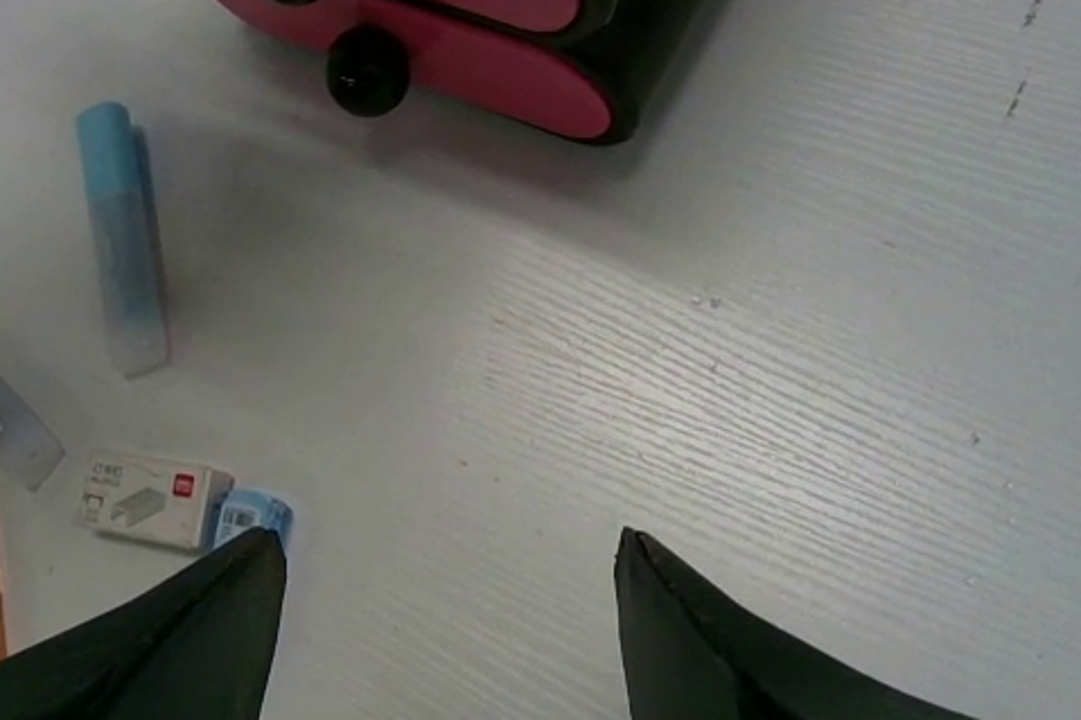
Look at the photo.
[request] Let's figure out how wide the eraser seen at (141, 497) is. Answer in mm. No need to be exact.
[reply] 30
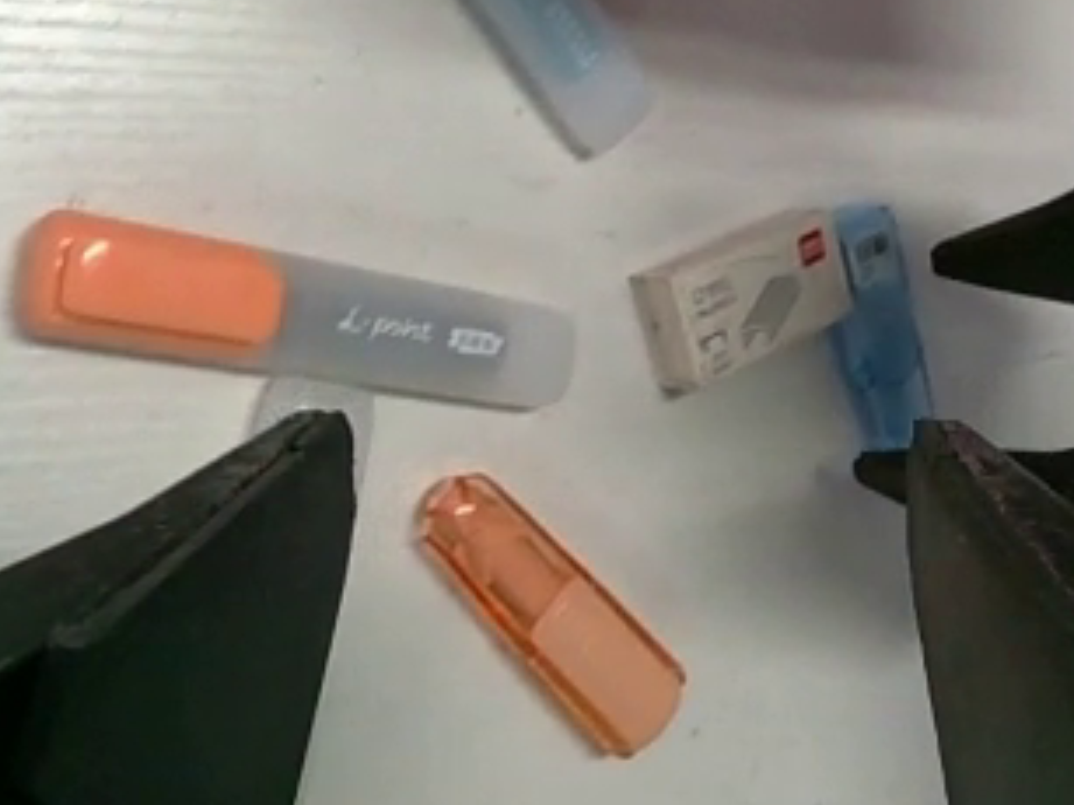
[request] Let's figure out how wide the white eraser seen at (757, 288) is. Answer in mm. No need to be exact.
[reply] 32
